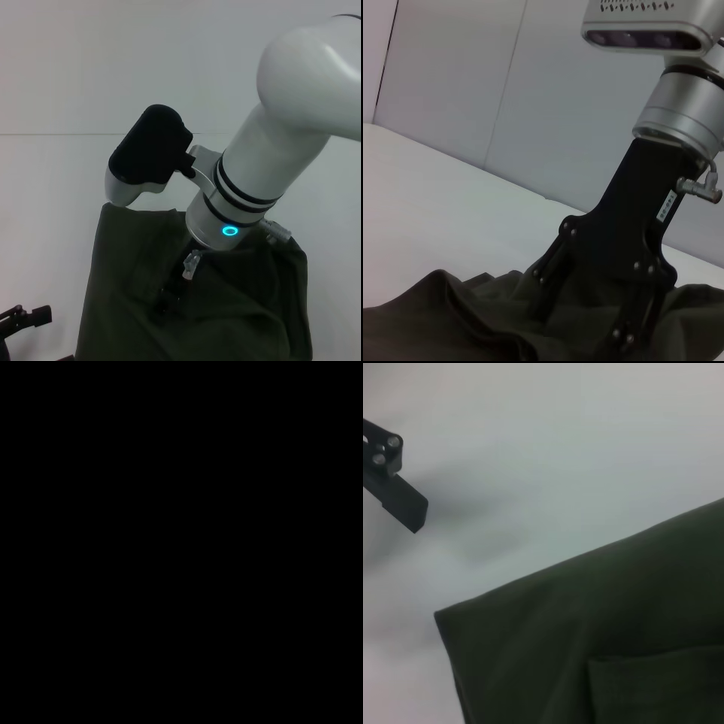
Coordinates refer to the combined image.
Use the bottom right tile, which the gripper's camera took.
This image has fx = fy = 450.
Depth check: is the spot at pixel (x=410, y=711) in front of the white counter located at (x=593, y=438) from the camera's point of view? yes
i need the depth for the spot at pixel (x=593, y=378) approximately 32.9 centimeters
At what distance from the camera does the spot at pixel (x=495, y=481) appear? approximately 30.2 centimeters
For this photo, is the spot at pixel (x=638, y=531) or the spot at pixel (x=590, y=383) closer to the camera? the spot at pixel (x=638, y=531)
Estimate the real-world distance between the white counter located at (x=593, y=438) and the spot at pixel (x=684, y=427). approximately 6.1 centimeters
